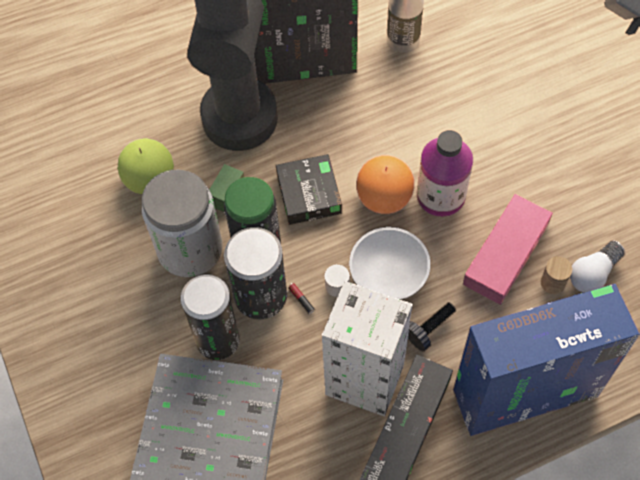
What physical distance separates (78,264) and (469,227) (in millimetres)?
496

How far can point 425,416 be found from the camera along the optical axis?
115.8cm

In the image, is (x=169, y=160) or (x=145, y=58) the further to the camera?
(x=145, y=58)

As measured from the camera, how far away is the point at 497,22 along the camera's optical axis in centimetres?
145.9

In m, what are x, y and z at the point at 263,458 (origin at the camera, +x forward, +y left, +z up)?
(1.145, 0.063, -0.243)

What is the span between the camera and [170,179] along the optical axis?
1198 millimetres

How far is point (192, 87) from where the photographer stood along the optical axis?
4.656 feet

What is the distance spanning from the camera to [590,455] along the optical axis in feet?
6.716

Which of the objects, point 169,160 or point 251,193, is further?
point 169,160

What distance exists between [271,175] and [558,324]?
469 mm

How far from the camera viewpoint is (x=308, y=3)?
1283 mm

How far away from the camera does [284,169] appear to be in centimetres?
132.4

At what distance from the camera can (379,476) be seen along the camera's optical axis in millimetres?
1128

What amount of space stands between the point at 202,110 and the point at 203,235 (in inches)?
8.84

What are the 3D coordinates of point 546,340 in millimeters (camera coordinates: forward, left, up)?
(1029, -226, -100)

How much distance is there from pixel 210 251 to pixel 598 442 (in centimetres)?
113.1

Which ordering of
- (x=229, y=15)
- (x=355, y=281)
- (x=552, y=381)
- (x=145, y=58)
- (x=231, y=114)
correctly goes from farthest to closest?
1. (x=145, y=58)
2. (x=231, y=114)
3. (x=355, y=281)
4. (x=229, y=15)
5. (x=552, y=381)
